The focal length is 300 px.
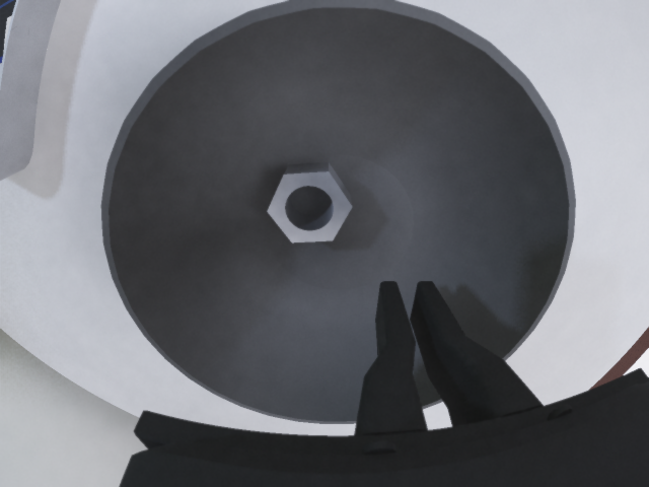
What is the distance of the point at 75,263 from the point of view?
13.7 centimetres

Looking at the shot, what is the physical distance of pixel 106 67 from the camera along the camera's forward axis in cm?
8.7

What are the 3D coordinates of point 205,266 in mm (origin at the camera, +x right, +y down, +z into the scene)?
(-48, 9, 113)

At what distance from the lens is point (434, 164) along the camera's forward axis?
101 millimetres

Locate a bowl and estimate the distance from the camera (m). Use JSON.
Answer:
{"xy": [406, 163], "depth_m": 0.105}

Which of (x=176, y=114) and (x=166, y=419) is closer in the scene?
(x=166, y=419)

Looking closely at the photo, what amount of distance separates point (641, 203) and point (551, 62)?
12.3 centimetres

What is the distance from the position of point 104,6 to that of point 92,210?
10.1 cm

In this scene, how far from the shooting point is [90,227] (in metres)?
0.125

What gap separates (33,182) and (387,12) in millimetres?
194

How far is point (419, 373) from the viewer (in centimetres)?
11.9

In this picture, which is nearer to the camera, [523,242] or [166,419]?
[166,419]

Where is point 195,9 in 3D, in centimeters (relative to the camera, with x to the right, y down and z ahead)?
(-4.9, -8.8, 8.0)

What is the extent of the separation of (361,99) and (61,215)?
0.168 meters

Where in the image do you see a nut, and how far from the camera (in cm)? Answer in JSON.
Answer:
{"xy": [310, 223], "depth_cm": 11.0}

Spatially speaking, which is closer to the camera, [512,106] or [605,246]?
[512,106]

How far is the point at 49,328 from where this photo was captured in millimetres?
173

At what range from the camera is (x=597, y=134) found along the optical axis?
0.096 meters

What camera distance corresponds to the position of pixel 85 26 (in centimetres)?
7.6
